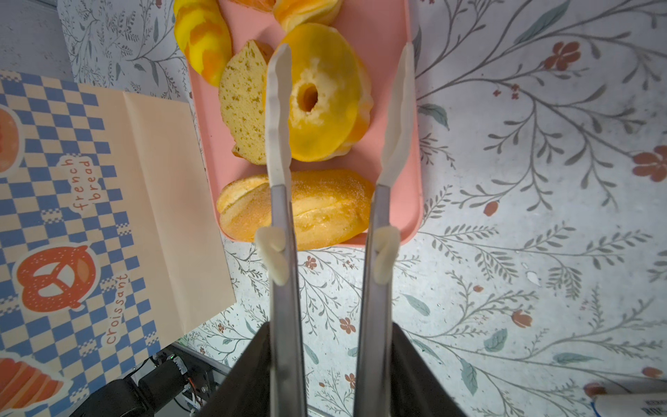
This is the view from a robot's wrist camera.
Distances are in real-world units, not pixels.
Going straight from the point at (356, 65) to the point at (346, 27) covers 3 inches.
Between the point at (76, 388) and the point at (606, 153), the one closer to the camera is the point at (606, 153).
The camera's distance to the point at (156, 91) comes out to 14 inches.
The point at (183, 399) has a depth from the camera of 20 inches.
